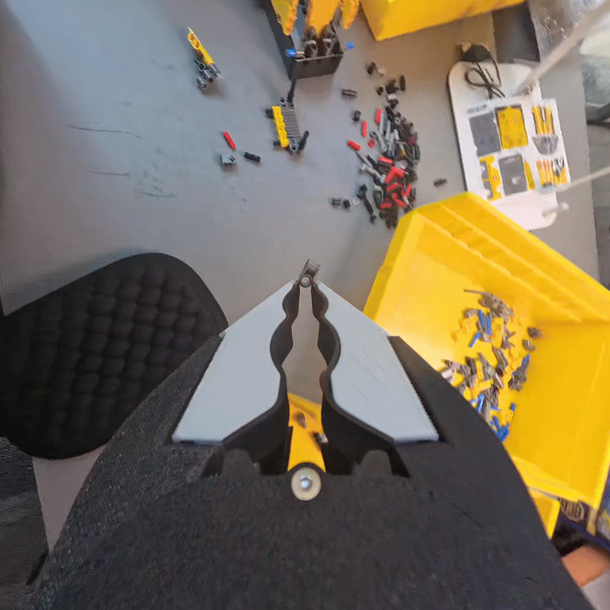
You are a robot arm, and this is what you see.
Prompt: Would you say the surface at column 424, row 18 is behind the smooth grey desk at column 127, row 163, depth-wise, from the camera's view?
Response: Yes

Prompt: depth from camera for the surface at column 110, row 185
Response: 24.5 cm

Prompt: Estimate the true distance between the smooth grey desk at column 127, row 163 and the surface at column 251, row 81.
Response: 15.0 cm

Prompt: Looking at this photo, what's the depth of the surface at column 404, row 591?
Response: 3.8 cm

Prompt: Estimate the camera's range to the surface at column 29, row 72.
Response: 23.0 cm

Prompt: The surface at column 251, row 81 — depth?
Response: 28.1 cm

